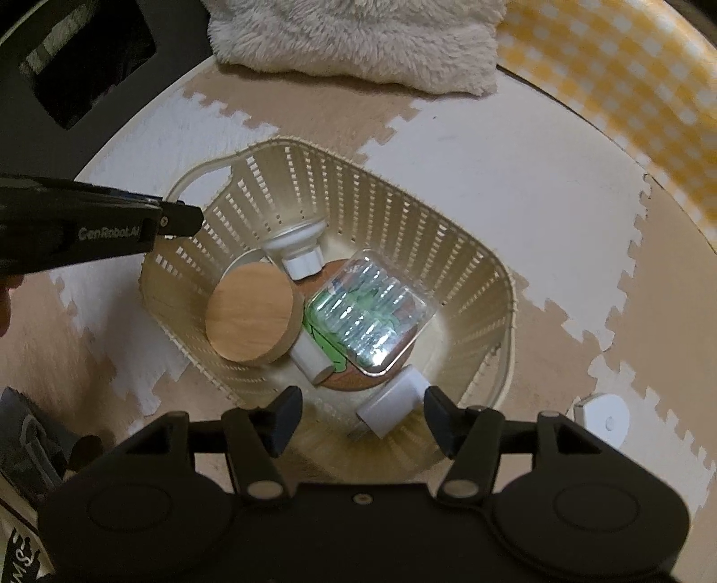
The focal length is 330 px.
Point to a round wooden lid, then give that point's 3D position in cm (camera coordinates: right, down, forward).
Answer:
(251,314), at (-7.0, 0.2, 19.7)

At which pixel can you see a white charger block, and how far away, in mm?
(395, 404), 198 mm

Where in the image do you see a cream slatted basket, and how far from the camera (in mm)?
(453,251), 184 mm

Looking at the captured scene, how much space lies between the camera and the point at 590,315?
0.249 metres

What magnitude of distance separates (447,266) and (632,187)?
0.316 metres

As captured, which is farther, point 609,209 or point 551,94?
point 551,94

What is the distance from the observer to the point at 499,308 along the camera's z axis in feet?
0.551

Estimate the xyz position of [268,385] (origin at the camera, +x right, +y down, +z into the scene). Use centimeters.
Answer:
(-6.6, 5.1, 21.8)

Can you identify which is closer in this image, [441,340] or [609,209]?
[441,340]

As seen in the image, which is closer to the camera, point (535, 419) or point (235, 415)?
point (235, 415)

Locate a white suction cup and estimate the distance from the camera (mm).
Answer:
(298, 249), 227 mm

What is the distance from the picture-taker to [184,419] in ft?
0.262

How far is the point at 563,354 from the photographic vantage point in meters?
0.241

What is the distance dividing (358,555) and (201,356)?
149mm

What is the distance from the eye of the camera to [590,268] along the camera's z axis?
26.2 centimetres

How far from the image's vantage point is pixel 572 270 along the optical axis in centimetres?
26.1

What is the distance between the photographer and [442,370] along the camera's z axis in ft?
0.753

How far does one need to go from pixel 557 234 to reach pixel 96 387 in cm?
45.7

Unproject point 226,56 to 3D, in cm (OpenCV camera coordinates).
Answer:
(-17.2, -31.3, 29.5)

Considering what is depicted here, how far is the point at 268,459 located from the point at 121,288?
289 millimetres

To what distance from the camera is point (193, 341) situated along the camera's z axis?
0.173 m
